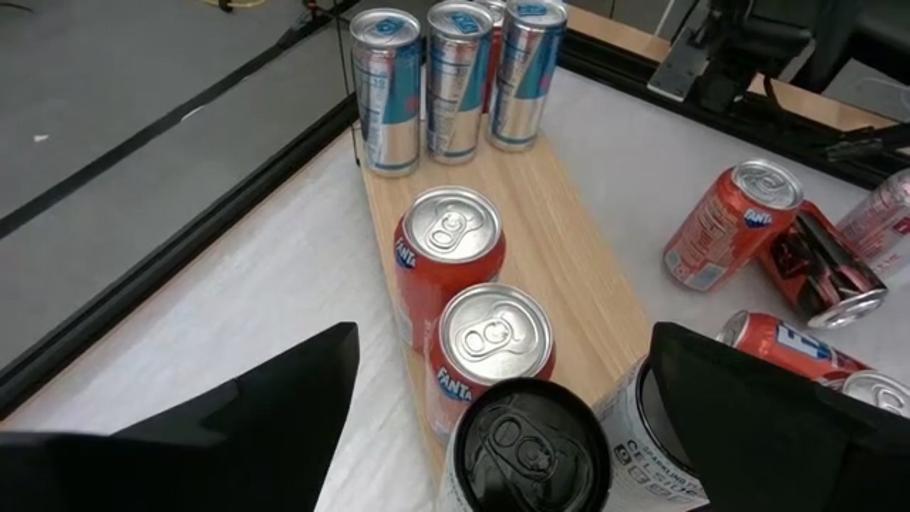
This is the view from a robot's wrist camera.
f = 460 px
| further back: the black-topped can at (529, 452) or the slim blue-and-silver can at (384, 27) | slim blue-and-silver can |
